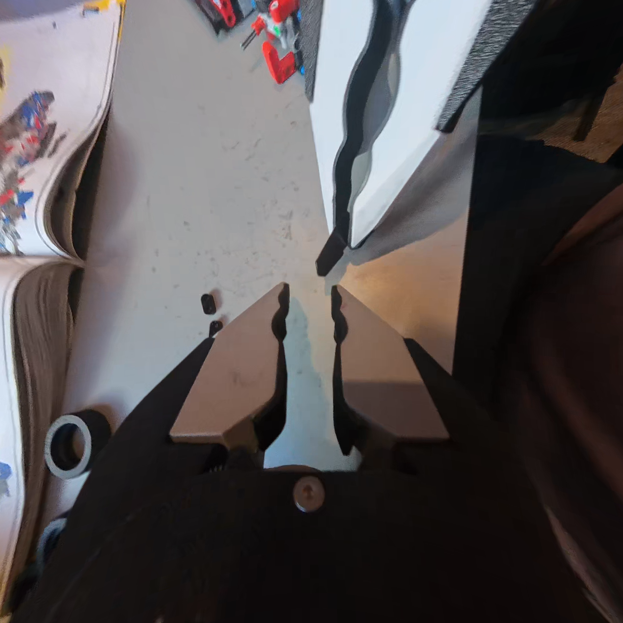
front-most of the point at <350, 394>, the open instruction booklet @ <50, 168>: The point at <350, 394>.
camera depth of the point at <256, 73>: 0.201 metres.
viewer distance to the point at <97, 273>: 0.212 metres.
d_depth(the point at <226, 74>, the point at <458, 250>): 0.056 metres.
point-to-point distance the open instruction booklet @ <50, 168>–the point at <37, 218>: 0.044 metres.
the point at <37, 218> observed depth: 0.188 metres.
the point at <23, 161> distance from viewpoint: 0.213 metres.
